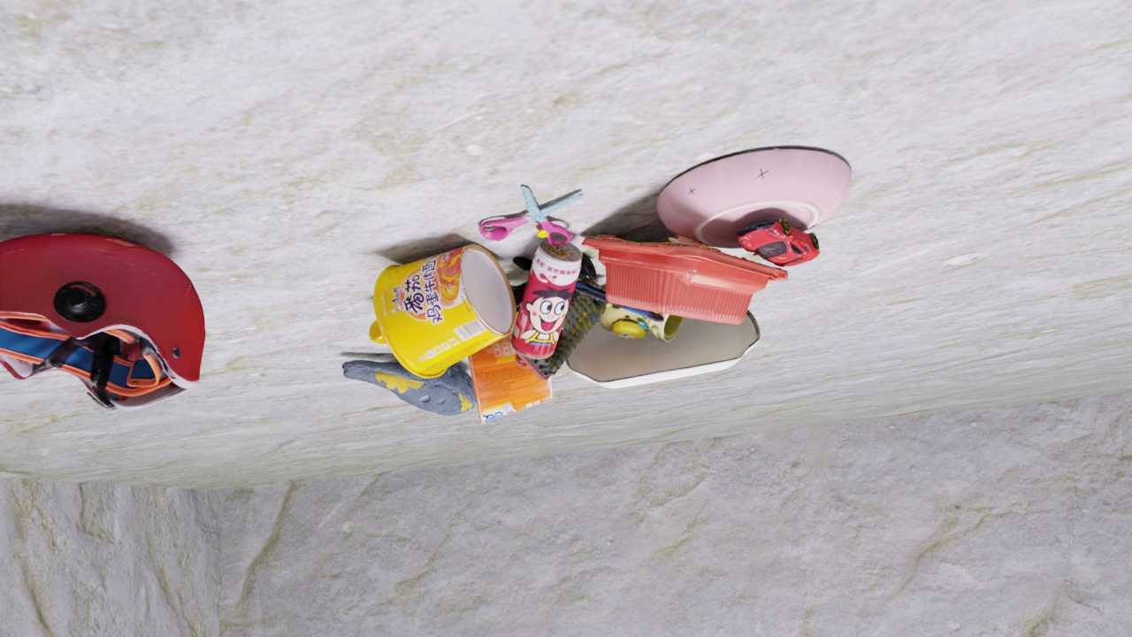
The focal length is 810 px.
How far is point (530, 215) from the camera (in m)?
0.817
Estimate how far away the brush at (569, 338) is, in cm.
103.1
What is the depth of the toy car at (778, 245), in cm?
81.4
